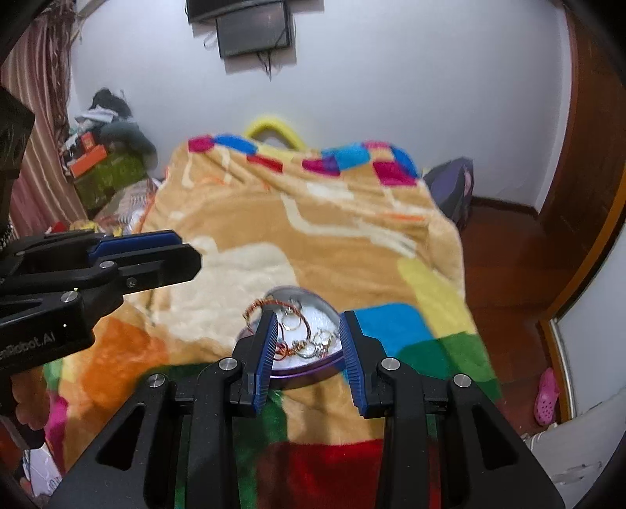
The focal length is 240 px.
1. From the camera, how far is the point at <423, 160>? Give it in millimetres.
1278 mm
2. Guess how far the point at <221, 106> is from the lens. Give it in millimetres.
1192 mm
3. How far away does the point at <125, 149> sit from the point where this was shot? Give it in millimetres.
1214 mm
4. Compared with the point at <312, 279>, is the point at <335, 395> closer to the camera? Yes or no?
yes
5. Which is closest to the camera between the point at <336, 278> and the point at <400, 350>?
the point at <400, 350>
